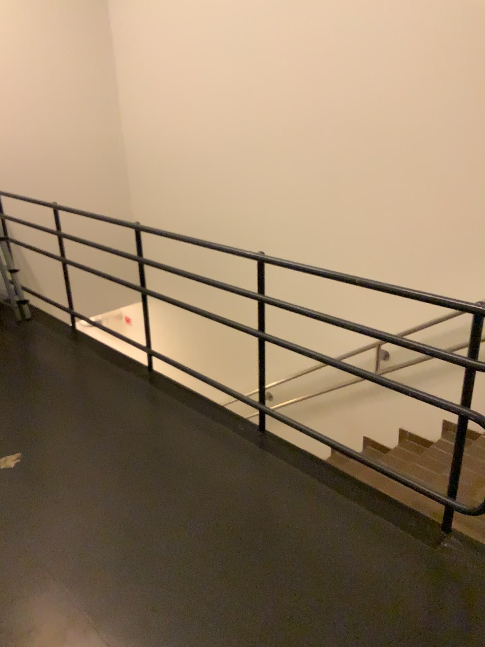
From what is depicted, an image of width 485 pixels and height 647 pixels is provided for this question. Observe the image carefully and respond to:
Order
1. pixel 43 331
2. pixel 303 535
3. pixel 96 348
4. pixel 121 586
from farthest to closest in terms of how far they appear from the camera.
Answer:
pixel 43 331, pixel 96 348, pixel 303 535, pixel 121 586

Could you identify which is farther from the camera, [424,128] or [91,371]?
[91,371]

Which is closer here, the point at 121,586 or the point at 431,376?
the point at 121,586

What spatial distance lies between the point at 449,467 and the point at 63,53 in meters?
4.17

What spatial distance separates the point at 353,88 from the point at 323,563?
2.49 m

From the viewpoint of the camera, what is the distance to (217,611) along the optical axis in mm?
1704

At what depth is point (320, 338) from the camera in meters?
3.73

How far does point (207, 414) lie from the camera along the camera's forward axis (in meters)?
2.78

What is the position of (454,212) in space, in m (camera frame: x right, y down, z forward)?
(1.12, -0.55, 2.84)

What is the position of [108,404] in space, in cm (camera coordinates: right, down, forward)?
(-71, 47, 290)

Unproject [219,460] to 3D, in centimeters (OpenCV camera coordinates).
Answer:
(-10, 64, 242)

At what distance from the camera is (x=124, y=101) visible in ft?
15.3

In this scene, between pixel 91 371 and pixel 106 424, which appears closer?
pixel 106 424

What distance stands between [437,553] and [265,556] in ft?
1.97

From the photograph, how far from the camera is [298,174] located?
11.6ft

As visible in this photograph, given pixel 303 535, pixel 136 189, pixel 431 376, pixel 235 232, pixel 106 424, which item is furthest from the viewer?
pixel 136 189

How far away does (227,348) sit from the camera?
4809 mm

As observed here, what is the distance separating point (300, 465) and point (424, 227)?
151 centimetres

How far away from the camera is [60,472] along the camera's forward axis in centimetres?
237

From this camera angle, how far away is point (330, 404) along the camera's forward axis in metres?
3.95

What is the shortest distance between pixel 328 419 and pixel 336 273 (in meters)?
2.17

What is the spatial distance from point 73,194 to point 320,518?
362 centimetres

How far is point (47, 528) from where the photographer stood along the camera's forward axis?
2053mm
